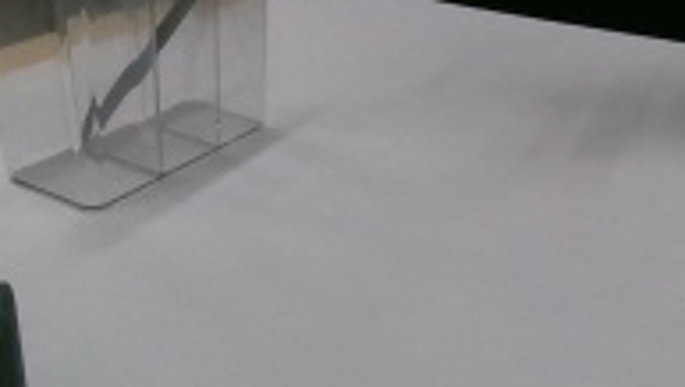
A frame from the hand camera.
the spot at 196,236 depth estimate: 0.314m
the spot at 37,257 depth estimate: 0.293m
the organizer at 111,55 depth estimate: 0.309m
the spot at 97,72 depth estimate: 0.305m
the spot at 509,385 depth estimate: 0.247m
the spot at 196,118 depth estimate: 0.365m
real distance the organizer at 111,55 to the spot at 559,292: 0.199m
